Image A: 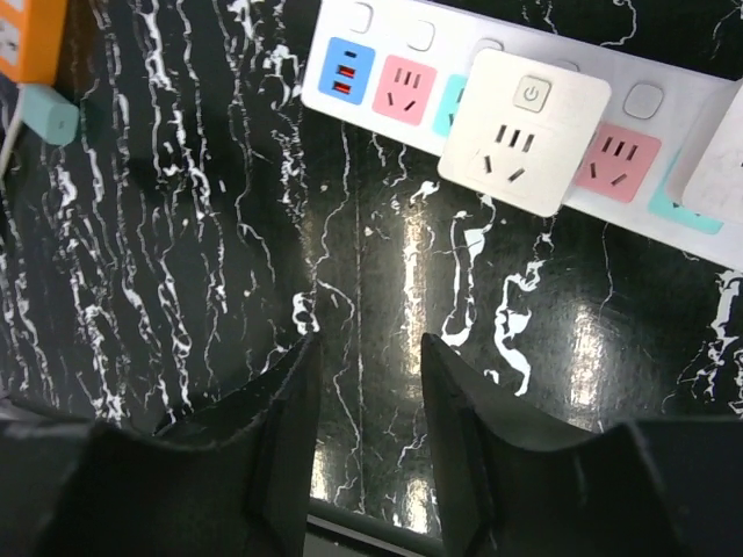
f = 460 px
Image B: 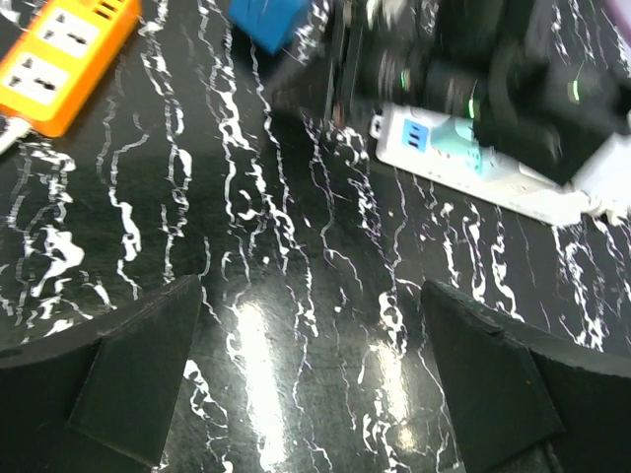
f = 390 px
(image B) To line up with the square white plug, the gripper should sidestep left.
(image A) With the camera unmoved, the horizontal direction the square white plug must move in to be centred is left.
